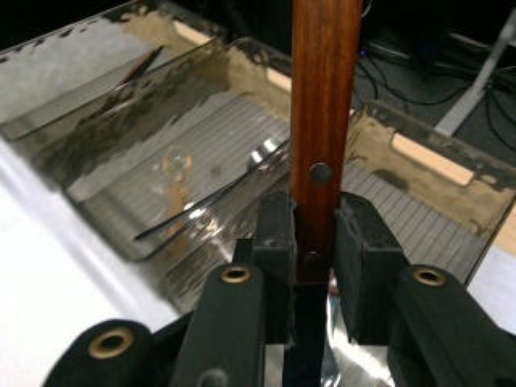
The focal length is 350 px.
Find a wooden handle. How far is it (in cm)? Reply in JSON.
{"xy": [326, 18], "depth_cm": 7.3}
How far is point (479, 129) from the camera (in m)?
1.422
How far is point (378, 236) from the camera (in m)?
0.074
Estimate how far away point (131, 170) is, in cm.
38.4
